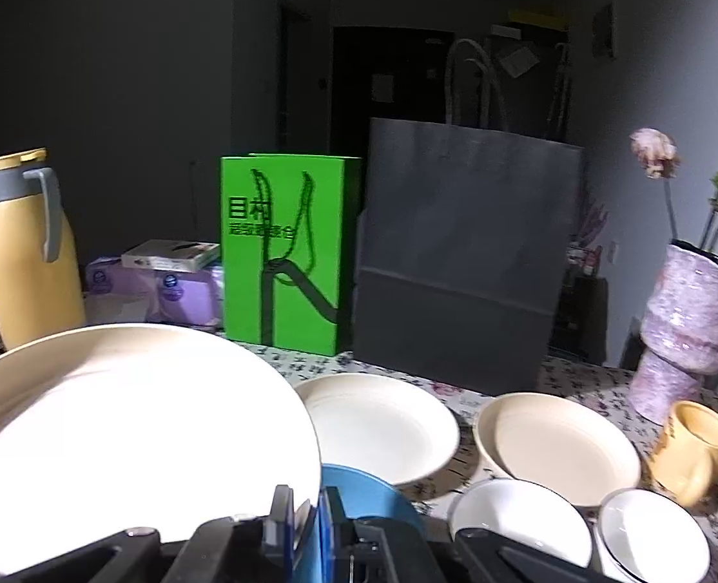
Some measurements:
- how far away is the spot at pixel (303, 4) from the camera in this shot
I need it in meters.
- roughly 3.684m
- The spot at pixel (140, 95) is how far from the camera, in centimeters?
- roughly 276.3cm
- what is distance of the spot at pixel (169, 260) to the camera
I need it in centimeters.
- roughly 71.3cm
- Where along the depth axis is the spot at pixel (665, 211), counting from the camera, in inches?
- roughly 56.2in
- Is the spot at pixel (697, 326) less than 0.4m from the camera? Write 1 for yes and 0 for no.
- 0
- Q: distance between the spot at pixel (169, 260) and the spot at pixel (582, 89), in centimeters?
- roughly 272.6cm
